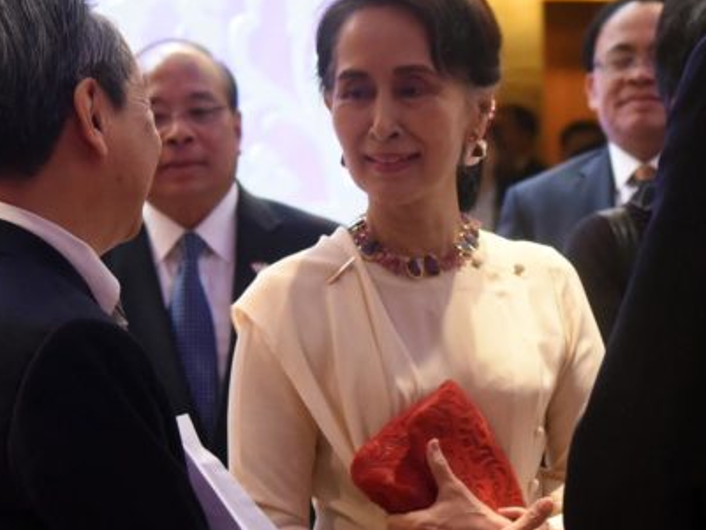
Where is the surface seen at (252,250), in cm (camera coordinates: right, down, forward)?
(-19, -3, 381)

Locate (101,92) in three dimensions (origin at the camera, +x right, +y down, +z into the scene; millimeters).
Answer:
(-253, -174, 2017)

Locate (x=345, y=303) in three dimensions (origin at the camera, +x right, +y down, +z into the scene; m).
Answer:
(-0.01, 0.05, 2.47)

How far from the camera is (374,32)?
258 centimetres

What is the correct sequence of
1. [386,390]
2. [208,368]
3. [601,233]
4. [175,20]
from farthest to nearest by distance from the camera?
[175,20]
[208,368]
[601,233]
[386,390]

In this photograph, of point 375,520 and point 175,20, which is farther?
point 175,20

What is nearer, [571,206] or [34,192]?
[34,192]

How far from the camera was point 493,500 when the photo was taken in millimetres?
2404

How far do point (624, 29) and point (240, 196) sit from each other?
3.88ft

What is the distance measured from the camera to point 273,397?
2.43m

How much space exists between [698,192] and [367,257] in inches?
41.0

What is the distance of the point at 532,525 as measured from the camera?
230cm

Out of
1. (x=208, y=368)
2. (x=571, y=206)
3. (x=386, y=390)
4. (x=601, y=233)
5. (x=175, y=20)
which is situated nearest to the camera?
(x=386, y=390)

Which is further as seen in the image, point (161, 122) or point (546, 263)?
point (161, 122)

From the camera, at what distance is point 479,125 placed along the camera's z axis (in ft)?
8.74

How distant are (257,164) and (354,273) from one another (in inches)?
135

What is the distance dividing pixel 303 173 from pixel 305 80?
11.3 inches

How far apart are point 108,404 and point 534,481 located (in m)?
0.85

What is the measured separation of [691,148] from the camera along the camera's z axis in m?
1.53

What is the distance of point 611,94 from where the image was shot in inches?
180

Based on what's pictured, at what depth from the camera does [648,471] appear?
1539 millimetres

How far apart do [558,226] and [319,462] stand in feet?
7.57

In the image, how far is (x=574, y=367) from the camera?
254cm
